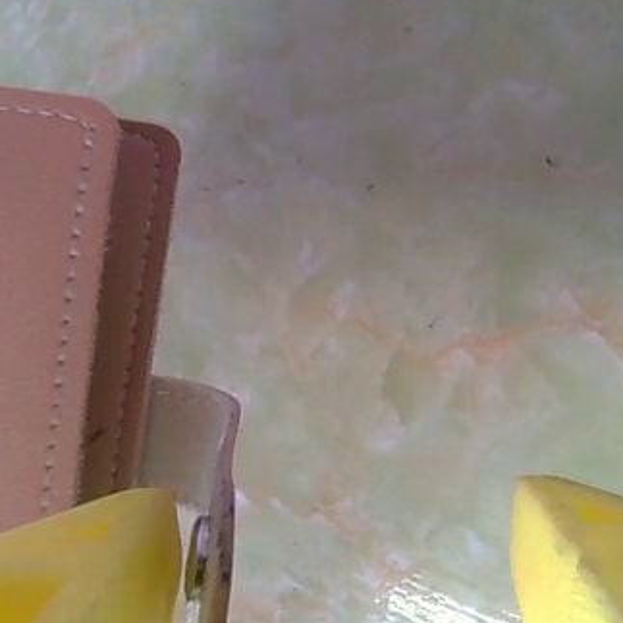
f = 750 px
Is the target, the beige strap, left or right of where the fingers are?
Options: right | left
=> left
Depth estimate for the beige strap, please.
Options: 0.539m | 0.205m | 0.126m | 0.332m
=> 0.126m
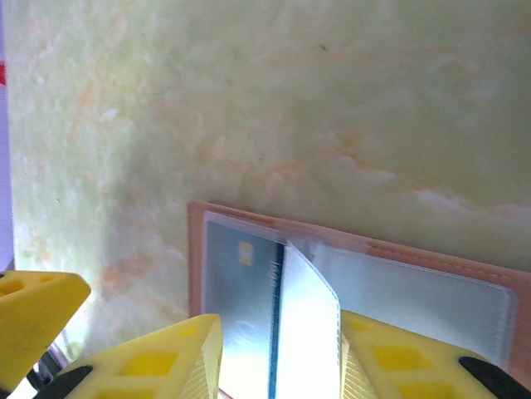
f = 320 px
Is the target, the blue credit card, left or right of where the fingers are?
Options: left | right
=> left
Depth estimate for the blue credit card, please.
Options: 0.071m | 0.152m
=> 0.152m
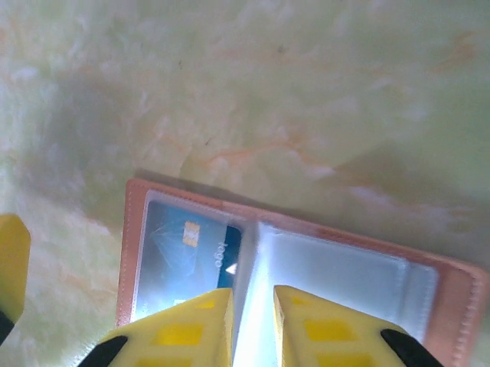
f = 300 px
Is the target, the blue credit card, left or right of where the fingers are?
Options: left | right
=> left
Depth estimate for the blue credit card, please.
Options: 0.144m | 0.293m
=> 0.144m
